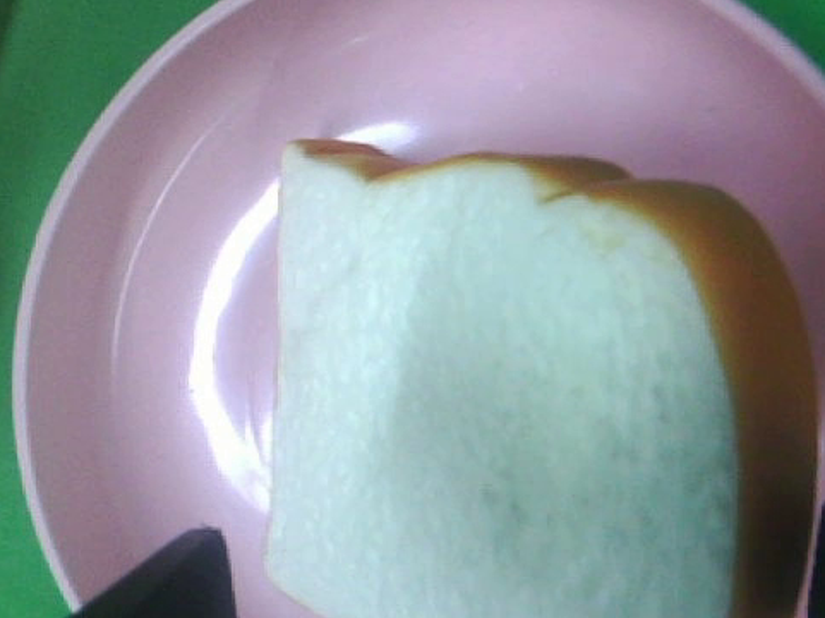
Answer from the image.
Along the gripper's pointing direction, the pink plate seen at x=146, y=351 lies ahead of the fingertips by 0.102 m.
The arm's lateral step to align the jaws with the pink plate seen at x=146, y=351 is 0.088 m left.
